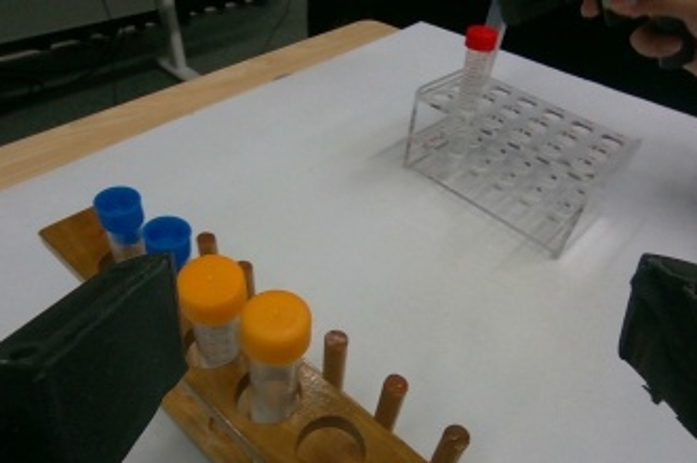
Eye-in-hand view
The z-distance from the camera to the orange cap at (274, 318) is 133 millimetres.
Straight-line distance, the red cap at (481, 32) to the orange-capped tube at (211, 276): 261 millimetres.
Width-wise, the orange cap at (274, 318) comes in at 20 millimetres.
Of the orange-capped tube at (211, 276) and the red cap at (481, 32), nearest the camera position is the orange-capped tube.
